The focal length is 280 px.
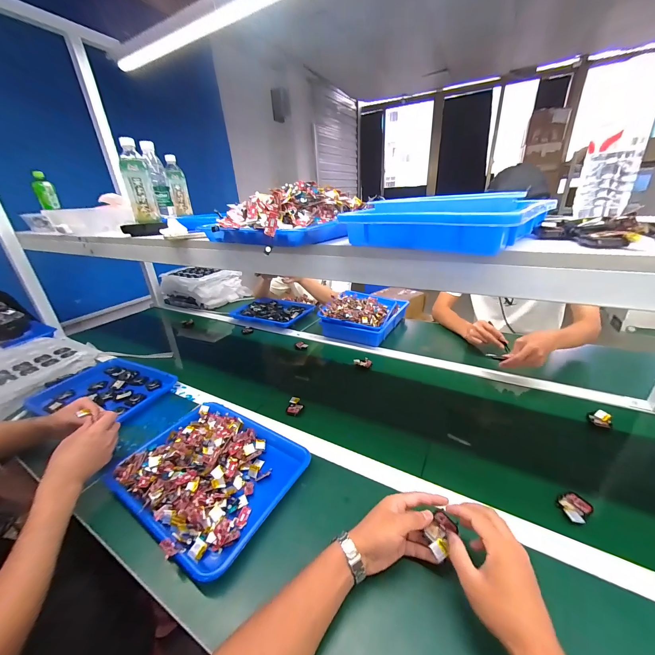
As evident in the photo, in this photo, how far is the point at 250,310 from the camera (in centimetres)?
117.9

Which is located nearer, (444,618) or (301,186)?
(444,618)

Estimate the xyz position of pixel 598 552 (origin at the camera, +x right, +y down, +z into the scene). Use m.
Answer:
(0.428, 0.355, 0.445)

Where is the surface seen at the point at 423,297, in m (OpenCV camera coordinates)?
(0.870, -0.272, 2.556)

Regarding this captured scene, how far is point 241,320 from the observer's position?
118.6 cm

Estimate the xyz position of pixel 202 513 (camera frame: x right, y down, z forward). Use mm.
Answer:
(-203, 302, 458)

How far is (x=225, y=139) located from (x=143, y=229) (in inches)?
65.93

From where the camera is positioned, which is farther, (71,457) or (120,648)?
(120,648)

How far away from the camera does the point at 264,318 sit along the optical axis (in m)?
1.12

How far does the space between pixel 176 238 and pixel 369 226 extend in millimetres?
407

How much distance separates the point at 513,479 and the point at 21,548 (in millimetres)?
763

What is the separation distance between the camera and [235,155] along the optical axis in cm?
209.5

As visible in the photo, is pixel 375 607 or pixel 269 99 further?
pixel 269 99

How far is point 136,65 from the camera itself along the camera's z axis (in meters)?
1.17

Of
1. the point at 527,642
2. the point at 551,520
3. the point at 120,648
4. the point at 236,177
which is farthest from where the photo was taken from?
the point at 236,177

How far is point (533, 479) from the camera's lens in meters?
0.48

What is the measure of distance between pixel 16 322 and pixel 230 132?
6.865ft

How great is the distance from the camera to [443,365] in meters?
0.81

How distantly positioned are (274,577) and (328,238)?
1.775 feet

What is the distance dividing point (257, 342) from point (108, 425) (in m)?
1.75

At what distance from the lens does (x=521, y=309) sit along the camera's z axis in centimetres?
98.5

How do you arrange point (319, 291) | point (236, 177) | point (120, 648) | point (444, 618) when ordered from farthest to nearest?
1. point (236, 177)
2. point (319, 291)
3. point (120, 648)
4. point (444, 618)

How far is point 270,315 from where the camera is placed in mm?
1186
